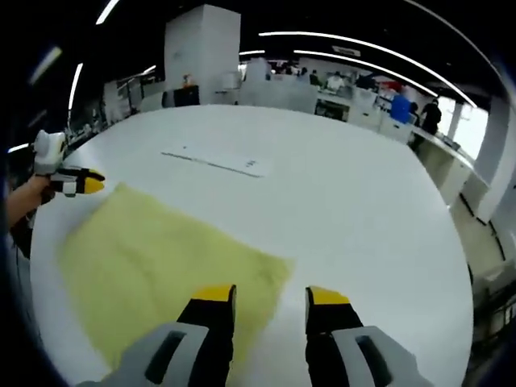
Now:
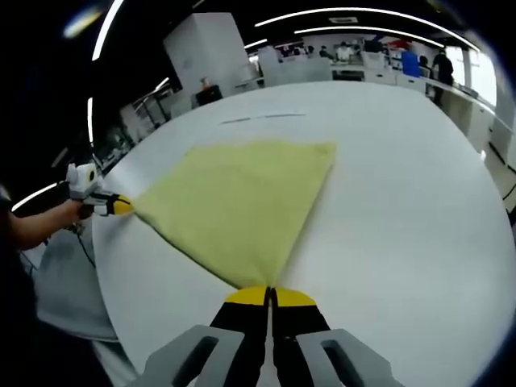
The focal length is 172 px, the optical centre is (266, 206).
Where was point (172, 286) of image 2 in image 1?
out of view
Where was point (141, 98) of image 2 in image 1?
[127, 78]
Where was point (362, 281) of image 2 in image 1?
out of view
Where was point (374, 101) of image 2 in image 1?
[364, 167]
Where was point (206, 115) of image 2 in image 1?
[161, 127]
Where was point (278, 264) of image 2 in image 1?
out of view
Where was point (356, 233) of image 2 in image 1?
out of view
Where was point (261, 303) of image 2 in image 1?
on the gripper
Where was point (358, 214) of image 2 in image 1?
out of view
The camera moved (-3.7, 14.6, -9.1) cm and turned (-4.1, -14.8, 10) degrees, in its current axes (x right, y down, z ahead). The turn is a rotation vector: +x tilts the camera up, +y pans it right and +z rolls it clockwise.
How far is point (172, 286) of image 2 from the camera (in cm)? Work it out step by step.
Same point in image 1: out of view, so can't triangulate
Depth by eye ≈ 15.4 cm
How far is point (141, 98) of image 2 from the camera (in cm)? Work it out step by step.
Same point in image 1: (127, 78)
Lens distortion: too large to triangulate
Depth by eye ≈ 335.8 cm
